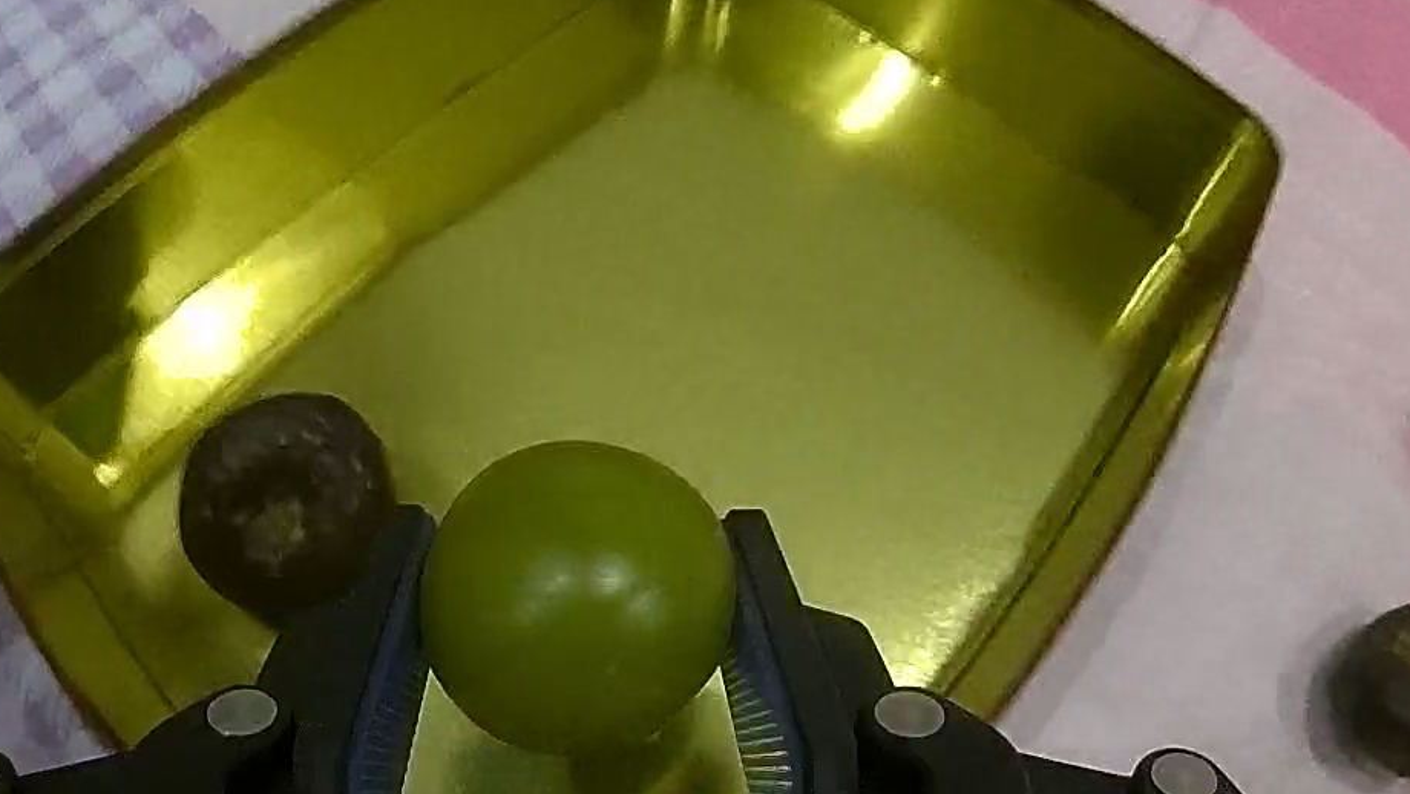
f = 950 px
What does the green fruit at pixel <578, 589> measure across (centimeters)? 3.4 cm
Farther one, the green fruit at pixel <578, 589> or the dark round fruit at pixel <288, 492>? the dark round fruit
